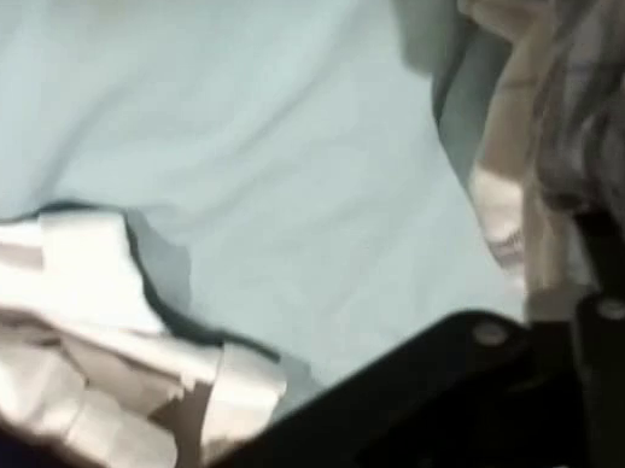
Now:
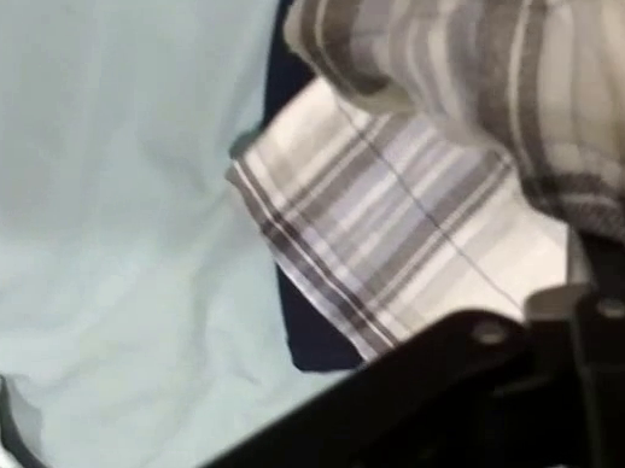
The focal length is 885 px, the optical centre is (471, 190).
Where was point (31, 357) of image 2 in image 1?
[175, 179]
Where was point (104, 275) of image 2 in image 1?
[278, 44]
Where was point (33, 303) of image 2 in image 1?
[167, 99]
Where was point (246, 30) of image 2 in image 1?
out of view
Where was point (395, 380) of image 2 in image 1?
on the gripper
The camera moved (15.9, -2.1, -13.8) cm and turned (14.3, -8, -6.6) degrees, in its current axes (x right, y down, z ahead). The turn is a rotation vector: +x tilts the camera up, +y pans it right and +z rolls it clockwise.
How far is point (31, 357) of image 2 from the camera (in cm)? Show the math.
In image 1: (175, 179)
Lens distortion: small
Without the rotation = (175, 179) rotated by (-14.3, 8, 6.6) degrees = (293, 373)
Disparity in x = 293 - 31 = 262 px
Pixels from centre = 293 - 471 = -178 px
Depth = (focal length * move right - pixels from centre * move ahead) / disparity = (885 * 15.9 - (-178) * (-13.8)) / 262 = (14071.5 - 2456.4) / 262 = 11615.1 / 262 = 44.3 cm
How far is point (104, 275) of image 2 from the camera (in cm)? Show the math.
In image 1: (278, 44)
Lens distortion: small
Without the rotation = (278, 44) rotated by (-14.3, 8, 6.6) degrees = (411, 253)
Disparity in x = 411 - 104 = 307 px
Pixels from centre = 411 - 471 = -60 px
Depth = (focal length * move right - pixels from centre * move ahead) / disparity = (885 * 15.9 - (-60) * (-13.8)) / 307 = (14071.5 - 828) / 307 = 13243.5 / 307 = 43.1 cm
